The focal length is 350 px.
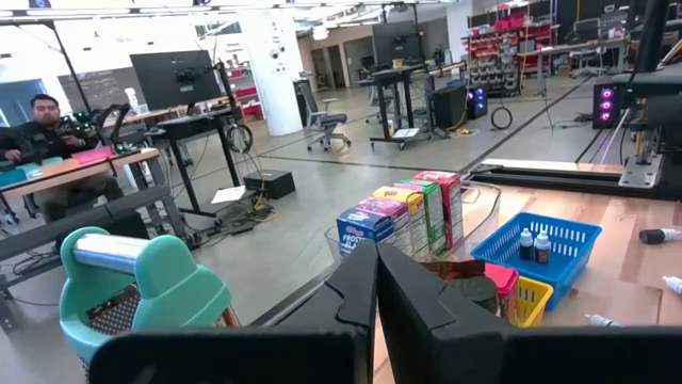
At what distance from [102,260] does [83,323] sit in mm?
67

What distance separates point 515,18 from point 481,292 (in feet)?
15.642

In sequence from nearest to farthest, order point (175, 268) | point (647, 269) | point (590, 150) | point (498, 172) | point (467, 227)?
point (175, 268) < point (647, 269) < point (467, 227) < point (498, 172) < point (590, 150)

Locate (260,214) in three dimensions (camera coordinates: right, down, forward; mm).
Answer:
(-659, 152, 2733)

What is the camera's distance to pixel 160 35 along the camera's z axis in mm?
3680

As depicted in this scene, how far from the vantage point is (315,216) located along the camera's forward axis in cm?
245.8

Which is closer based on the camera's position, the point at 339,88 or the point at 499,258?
the point at 499,258

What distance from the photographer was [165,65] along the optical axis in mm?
1891

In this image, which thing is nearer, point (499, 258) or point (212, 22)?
point (499, 258)

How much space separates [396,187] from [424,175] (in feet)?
0.197

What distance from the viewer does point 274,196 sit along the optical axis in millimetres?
2949

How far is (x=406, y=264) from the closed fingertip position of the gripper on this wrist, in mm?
23

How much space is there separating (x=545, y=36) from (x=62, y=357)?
5.129 metres

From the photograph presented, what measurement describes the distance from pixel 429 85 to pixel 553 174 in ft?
10.597

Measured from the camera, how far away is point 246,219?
105.99 inches

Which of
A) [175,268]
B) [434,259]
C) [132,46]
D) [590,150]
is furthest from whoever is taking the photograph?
[132,46]

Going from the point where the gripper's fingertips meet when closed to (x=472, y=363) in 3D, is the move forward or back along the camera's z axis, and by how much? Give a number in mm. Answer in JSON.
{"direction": "back", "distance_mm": 66}

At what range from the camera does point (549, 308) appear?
1.313 ft

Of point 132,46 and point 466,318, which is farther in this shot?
point 132,46

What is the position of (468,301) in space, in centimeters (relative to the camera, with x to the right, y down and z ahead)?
(2.4, 2.1, 6.8)

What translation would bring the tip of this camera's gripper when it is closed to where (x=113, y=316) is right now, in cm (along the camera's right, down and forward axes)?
(-18.7, 7.3, 15.2)

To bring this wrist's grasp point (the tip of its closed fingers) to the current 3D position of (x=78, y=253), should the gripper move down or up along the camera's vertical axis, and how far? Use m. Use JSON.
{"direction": "down", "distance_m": 0.023}

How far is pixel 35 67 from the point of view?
322.8 cm

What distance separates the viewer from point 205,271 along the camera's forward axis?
23.4 cm

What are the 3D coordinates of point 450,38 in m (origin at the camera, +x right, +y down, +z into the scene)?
(1.343, -1.979, 4.336)

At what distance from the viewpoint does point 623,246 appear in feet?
1.547

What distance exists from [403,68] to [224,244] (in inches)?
95.44
